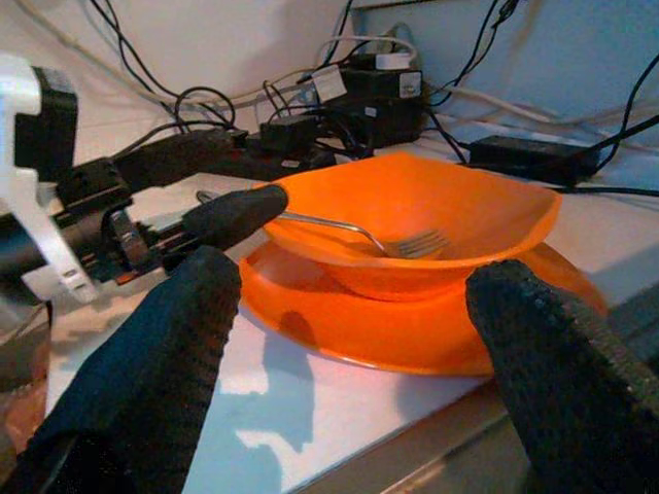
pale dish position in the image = no pale dish visible
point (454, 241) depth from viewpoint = 12 inches
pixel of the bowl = (412, 221)
